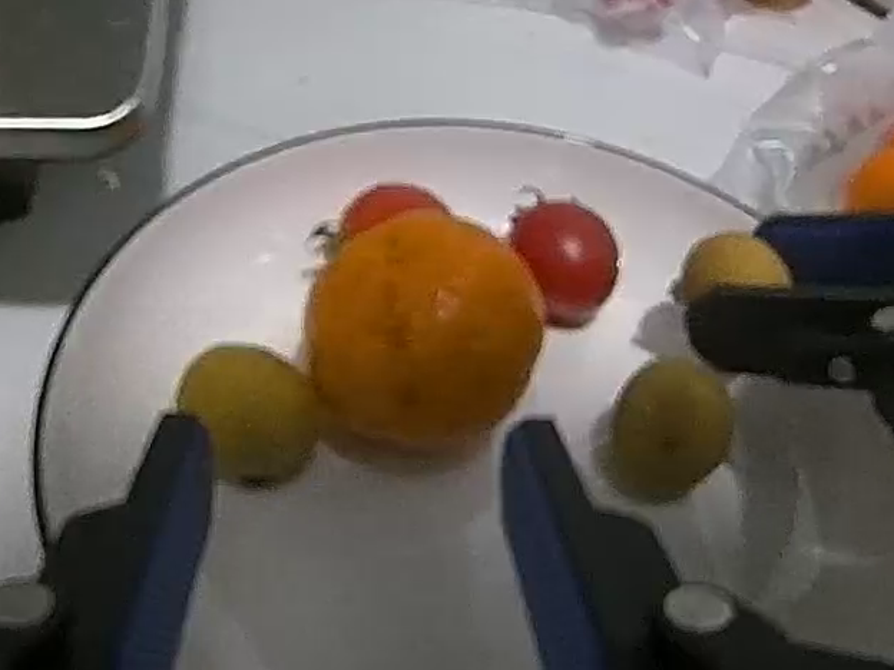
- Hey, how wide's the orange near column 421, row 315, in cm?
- approx. 4.2 centimeters
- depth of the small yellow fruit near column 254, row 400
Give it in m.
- approx. 0.150 meters
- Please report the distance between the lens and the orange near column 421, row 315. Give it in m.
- approx. 0.146 meters
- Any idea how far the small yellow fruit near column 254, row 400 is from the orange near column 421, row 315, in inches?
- approx. 1.3 inches
